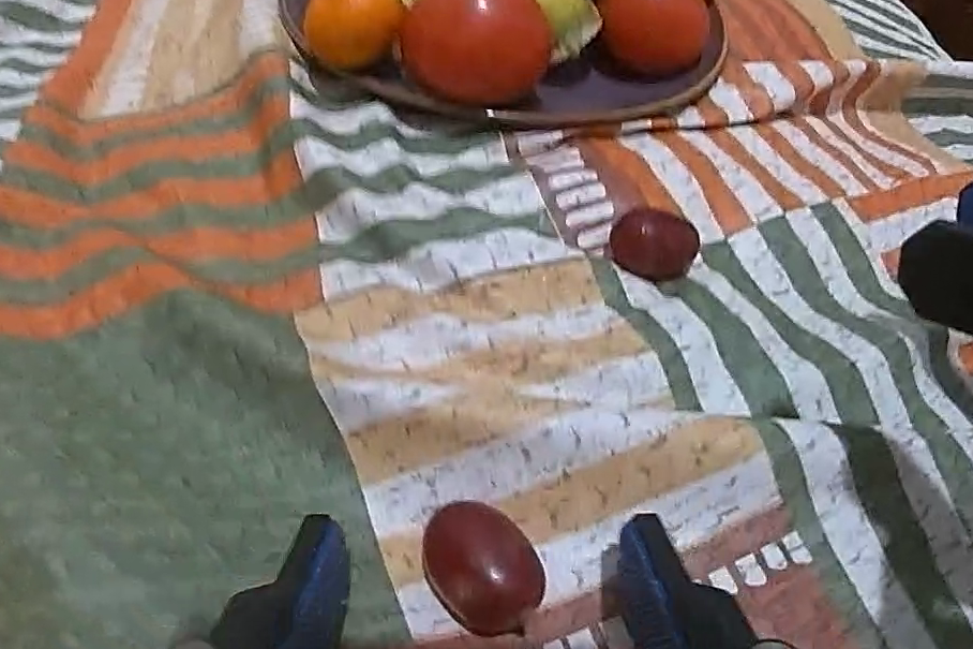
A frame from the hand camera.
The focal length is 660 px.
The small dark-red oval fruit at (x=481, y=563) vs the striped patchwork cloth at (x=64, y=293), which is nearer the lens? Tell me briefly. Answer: The small dark-red oval fruit is closer to the camera.
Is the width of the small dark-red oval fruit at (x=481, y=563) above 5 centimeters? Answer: Nope
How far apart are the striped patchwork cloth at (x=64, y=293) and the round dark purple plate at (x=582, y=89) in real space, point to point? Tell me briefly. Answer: About 19.1 centimeters apart.
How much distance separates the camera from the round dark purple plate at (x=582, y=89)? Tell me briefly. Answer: I'd say 23.2 centimeters.
